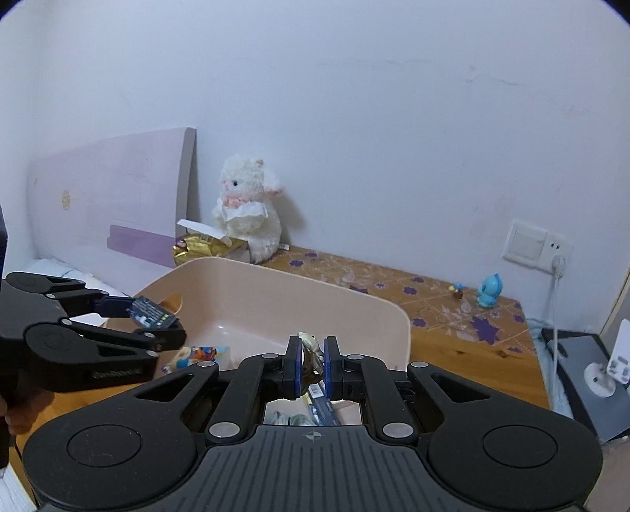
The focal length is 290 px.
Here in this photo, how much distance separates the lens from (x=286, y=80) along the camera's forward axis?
21.15 inches

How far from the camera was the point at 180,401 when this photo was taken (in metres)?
0.07

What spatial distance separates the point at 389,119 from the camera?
1.679ft

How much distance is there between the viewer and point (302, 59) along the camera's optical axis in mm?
504

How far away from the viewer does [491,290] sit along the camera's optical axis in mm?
513

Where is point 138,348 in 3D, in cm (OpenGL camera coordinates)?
(-11.3, -4.6, -16.1)

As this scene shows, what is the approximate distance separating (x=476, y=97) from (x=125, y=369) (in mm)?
649

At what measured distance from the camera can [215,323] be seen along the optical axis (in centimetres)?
42.8

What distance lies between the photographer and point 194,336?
1.317 feet

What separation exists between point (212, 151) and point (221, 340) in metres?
0.51

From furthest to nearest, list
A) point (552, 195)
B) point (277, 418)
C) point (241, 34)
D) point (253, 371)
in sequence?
point (241, 34), point (552, 195), point (277, 418), point (253, 371)

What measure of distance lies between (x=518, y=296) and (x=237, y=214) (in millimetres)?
657

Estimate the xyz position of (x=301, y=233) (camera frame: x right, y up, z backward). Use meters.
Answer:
(-0.031, 0.105, -0.701)

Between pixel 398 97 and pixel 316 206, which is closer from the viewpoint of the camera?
pixel 398 97

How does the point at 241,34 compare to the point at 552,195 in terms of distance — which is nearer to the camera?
the point at 552,195

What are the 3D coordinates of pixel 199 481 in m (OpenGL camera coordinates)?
(-0.020, -0.036, -0.040)

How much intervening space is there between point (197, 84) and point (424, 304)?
29.87 inches

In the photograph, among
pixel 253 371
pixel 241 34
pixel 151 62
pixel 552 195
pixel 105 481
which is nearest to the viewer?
pixel 105 481

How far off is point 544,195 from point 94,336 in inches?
28.20

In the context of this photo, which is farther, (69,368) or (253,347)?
(253,347)

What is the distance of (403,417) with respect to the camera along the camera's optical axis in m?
0.06

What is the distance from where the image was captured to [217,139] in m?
0.66

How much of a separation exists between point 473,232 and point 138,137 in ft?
3.04
